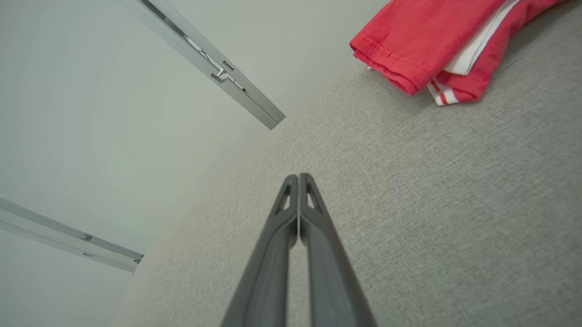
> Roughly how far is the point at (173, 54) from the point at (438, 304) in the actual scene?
around 75.3 cm
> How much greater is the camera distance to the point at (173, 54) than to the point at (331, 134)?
around 34.4 cm
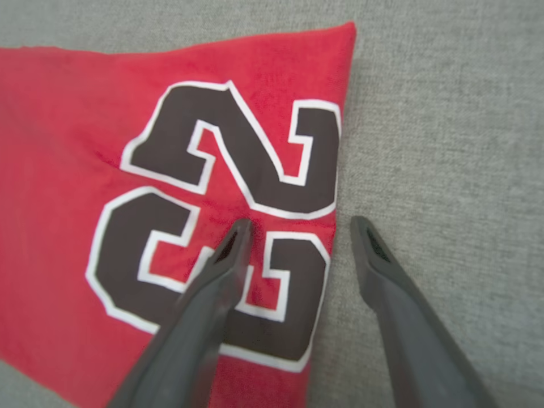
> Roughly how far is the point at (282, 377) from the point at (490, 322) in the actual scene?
around 6.6 cm
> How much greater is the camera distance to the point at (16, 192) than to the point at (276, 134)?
around 5.3 cm
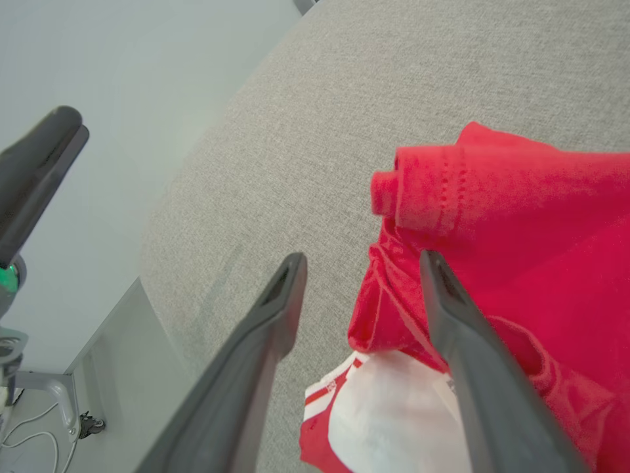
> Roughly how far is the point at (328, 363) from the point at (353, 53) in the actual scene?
around 26.9 cm
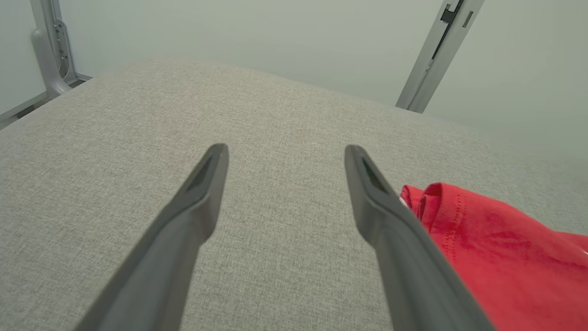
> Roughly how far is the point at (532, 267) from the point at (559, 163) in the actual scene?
around 31.7 cm
